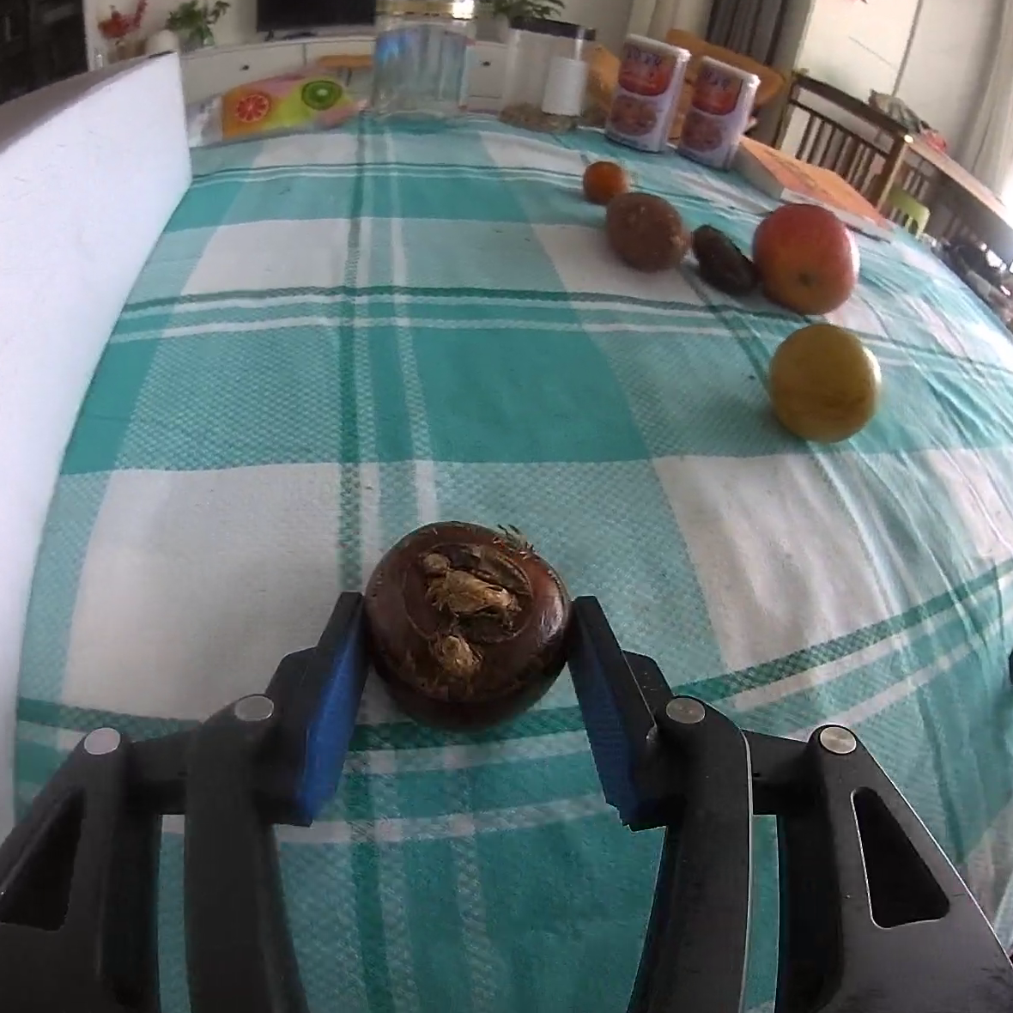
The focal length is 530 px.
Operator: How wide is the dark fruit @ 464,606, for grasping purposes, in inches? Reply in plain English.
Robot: It measures about 1.6 inches.
